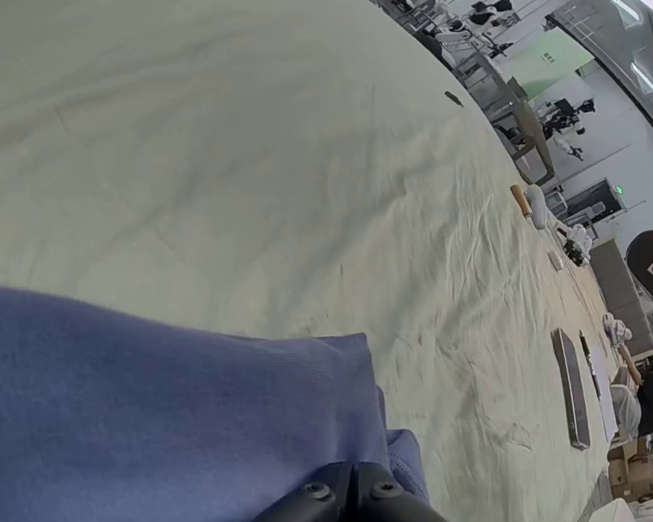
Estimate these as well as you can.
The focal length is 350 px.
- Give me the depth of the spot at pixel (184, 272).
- 12.7cm
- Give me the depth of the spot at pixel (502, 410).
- 23.3cm
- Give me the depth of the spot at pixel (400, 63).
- 53.1cm
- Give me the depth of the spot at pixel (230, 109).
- 18.9cm
